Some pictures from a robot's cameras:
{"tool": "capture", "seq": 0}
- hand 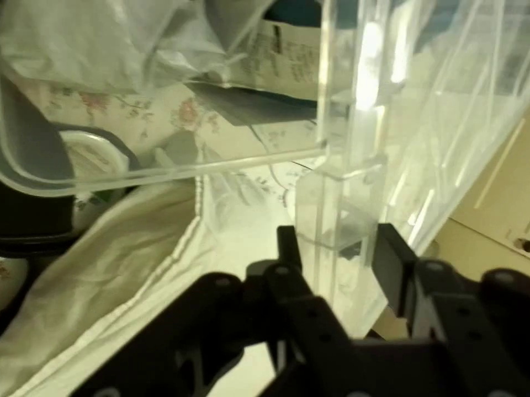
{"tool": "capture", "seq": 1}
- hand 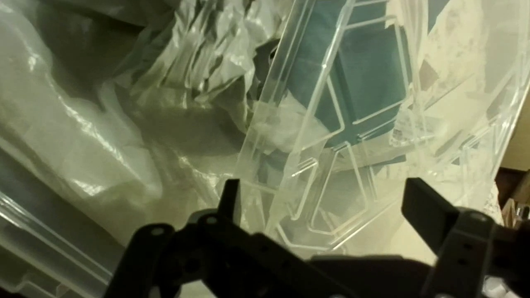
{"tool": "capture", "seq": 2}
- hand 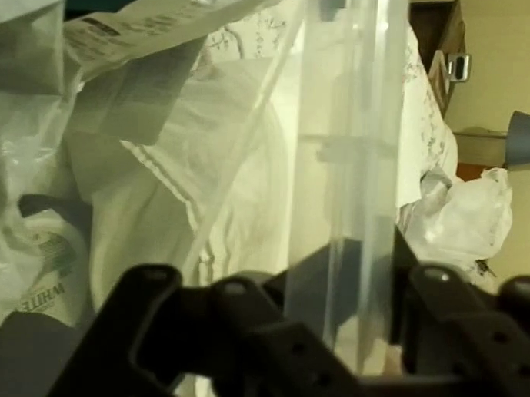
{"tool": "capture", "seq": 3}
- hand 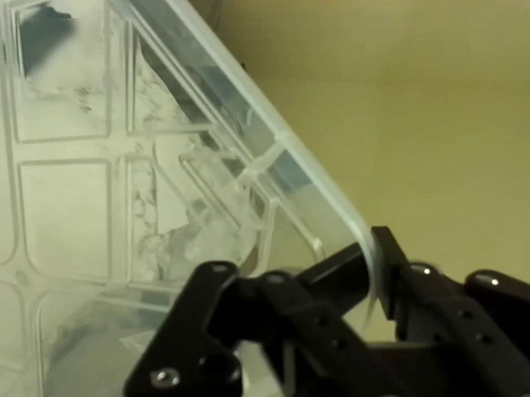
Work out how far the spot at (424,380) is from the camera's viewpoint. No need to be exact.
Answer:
The depth of the spot at (424,380) is 72 millimeters.
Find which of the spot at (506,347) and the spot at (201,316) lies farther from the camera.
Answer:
Between the spot at (506,347) and the spot at (201,316), the object deeper in the scene is the spot at (201,316).
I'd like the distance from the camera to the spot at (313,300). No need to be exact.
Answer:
Measured from the camera, the spot at (313,300) is 110 millimeters away.
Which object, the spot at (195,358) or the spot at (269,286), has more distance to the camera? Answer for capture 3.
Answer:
Checking the spot at (195,358) against the spot at (269,286), the farther from the camera turns out to be the spot at (269,286).
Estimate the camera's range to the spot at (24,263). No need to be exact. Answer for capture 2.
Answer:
The camera is separated from the spot at (24,263) by 244 millimeters.
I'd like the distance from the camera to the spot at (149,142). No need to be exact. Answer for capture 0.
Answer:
From where the picture was taken, the spot at (149,142) is about 518 millimeters away.
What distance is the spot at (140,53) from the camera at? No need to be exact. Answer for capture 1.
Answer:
Measured from the camera, the spot at (140,53) is 146 millimeters away.
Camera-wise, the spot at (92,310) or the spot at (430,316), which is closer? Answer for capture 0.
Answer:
Between the spot at (92,310) and the spot at (430,316), the lens is nearest to the spot at (430,316).
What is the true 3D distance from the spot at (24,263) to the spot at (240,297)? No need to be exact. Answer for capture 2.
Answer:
The straight-line distance between the spot at (24,263) and the spot at (240,297) is 161 millimeters.
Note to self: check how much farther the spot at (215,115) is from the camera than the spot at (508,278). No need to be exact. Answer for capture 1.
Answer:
The range offset of the spot at (215,115) beyond the spot at (508,278) is 122 millimeters.
